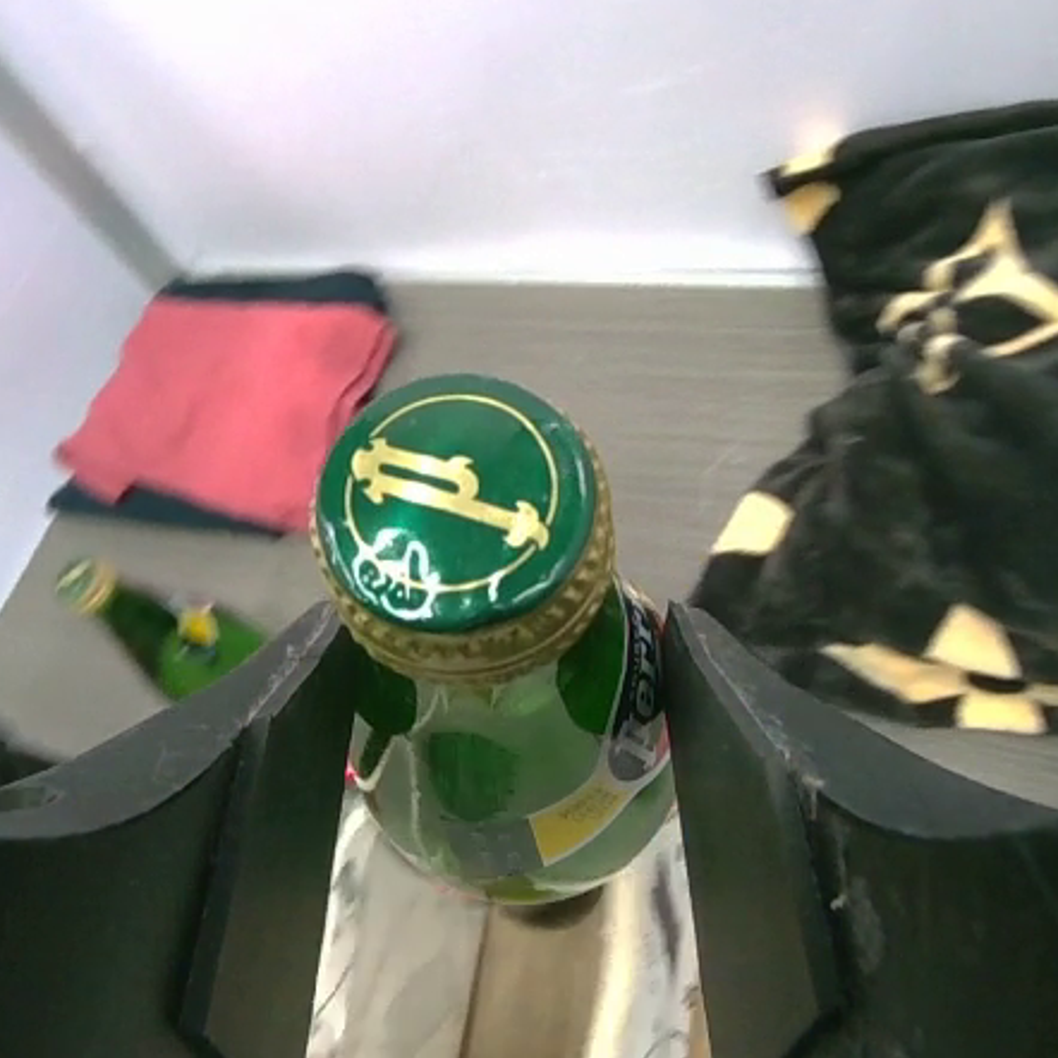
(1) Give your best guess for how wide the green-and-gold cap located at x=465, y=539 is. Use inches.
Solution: 1.4
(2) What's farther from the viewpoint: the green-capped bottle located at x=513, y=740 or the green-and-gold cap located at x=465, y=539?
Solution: green-capped bottle
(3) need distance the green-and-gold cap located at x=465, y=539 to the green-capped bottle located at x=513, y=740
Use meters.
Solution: 0.039
